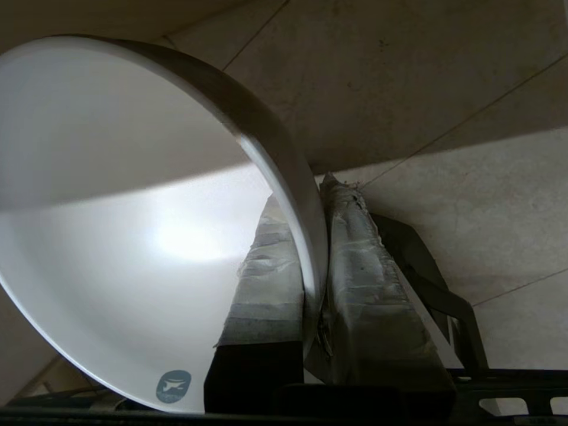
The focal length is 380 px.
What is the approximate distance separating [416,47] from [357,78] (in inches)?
3.98

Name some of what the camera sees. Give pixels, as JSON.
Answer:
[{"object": "dish", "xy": [107, 225]}]

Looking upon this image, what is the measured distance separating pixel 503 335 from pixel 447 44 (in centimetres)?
59.5

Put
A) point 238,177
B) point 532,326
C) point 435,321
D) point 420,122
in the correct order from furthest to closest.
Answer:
point 532,326, point 420,122, point 435,321, point 238,177

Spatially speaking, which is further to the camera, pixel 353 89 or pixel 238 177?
pixel 353 89

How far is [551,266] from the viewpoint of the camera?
0.702 m

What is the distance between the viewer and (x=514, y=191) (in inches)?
26.05

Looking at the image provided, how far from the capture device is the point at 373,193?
739 millimetres

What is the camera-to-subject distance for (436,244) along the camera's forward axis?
29.44 inches

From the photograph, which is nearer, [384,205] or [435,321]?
[435,321]

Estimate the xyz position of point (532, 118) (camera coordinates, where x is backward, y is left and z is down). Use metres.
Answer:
(-0.603, -0.394, -0.150)

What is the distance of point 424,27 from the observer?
58.8 cm

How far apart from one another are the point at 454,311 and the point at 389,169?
0.278m

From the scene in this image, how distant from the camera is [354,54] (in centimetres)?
63.4

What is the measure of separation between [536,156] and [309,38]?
42.4 cm

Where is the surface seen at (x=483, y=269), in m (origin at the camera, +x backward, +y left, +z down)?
(-0.745, -0.389, 0.111)

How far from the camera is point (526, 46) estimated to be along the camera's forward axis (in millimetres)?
562

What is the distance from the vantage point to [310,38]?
642 mm
